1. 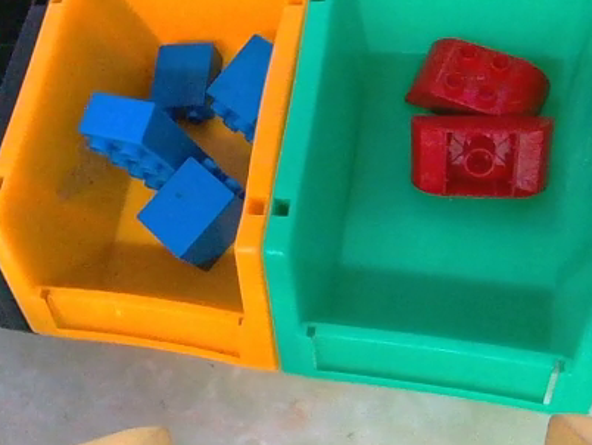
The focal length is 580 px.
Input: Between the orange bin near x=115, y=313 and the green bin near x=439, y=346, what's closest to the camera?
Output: the green bin
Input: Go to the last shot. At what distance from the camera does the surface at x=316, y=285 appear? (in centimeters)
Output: approx. 23.5 cm
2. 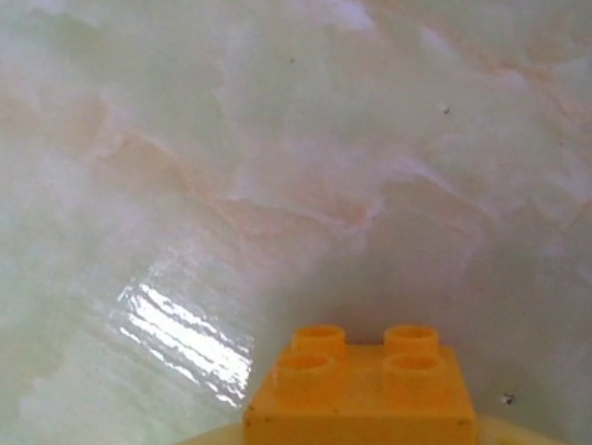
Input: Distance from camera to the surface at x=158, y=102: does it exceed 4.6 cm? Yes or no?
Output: yes
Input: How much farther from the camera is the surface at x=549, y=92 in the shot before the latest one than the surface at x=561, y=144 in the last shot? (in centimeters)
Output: 17.0 cm
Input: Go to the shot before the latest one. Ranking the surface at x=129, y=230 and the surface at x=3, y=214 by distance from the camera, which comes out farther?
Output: the surface at x=129, y=230
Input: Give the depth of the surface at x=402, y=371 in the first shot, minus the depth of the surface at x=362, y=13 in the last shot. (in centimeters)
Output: 11.7 cm
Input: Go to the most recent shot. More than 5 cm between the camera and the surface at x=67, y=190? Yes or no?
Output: yes
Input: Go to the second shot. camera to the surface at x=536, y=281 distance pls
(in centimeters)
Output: approx. 10.0 cm
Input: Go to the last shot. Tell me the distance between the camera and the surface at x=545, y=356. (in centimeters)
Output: approx. 10.1 cm
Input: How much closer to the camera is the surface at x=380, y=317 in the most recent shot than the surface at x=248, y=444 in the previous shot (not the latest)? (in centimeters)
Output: 15.8 cm
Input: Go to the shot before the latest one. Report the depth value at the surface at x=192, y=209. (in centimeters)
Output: approx. 26.6 cm
